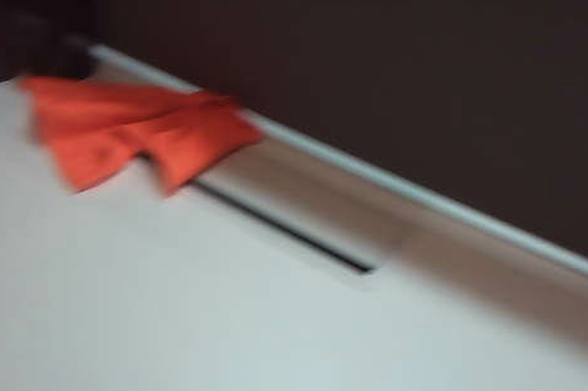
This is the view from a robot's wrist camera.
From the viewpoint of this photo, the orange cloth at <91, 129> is 25 in away.
